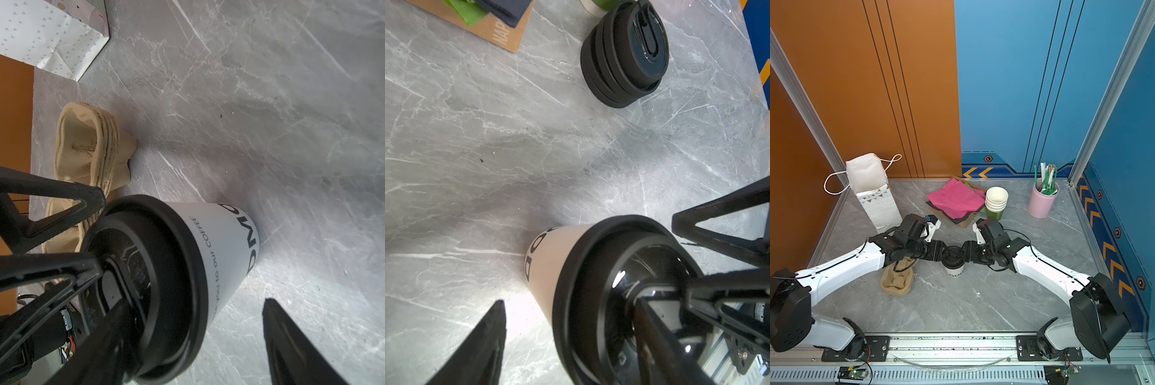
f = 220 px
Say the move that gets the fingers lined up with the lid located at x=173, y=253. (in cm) 1.0 cm left, 1.7 cm up.
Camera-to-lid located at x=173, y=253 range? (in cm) 9.9 cm.
